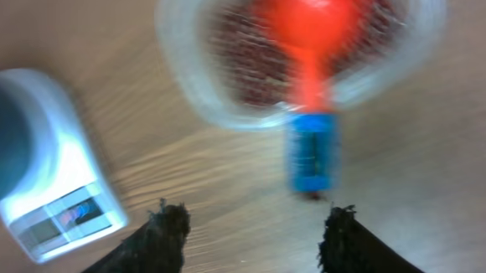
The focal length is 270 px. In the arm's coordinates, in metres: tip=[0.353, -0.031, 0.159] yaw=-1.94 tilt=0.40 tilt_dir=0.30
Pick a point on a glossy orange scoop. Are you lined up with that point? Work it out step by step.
Glossy orange scoop: pixel (316, 8)
Spot straight below the gripper: (291, 162)
Error right in the picture ≈ 0.011 m
Error up in the picture ≈ 0.102 m
Picture right, in the arm's axes = (cos(yaw), sin(yaw)) = (cos(-1.94), sin(-1.94)) = (-0.361, -0.933)
Picture up, in the arm's axes = (-sin(yaw), cos(yaw)) = (0.933, -0.361)
Move = error right · picture right + error up · picture up = 0.011 · (-0.361, -0.933) + 0.102 · (0.933, -0.361) = (0.091, -0.047) m
New position = tip + move = (0.353, -0.031) + (0.091, -0.047) = (0.444, -0.078) m
Length of the move = √(0.091² + (-0.047)²) = 0.102 m
Lined up (within 0.02 m)? 0.102 ≥ 0.02, so no
